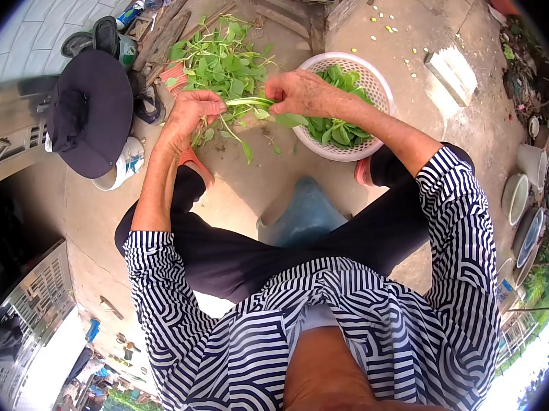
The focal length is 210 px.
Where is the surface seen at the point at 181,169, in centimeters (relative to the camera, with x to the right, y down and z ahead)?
(-27.7, -11.0, 58.0)

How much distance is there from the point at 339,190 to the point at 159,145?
58.6cm

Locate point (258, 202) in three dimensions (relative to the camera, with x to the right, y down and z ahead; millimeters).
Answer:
(-54, -12, 729)

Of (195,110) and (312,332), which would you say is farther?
(195,110)

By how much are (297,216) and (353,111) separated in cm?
35.1

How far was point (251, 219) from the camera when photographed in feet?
2.458

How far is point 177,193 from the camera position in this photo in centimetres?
48.2

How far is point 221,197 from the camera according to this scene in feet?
2.393

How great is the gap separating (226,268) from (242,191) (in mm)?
370

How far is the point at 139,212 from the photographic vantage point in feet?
0.841

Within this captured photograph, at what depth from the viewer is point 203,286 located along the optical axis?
37.2 centimetres

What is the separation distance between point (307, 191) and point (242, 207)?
252mm

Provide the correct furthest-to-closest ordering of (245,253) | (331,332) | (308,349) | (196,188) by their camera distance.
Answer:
(196,188)
(245,253)
(331,332)
(308,349)

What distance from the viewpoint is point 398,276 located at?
96.5cm

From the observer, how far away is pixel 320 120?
21.61 inches

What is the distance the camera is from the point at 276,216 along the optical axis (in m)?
0.744

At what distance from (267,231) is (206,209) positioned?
26.9 cm

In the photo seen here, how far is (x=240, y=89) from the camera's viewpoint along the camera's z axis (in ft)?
1.812

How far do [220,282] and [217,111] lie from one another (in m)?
0.307

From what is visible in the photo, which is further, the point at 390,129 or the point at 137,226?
the point at 137,226

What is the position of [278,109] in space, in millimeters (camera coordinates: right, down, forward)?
(7, -143, 289)

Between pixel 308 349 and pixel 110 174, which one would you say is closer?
pixel 308 349

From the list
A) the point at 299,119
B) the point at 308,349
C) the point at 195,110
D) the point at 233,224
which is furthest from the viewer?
the point at 233,224
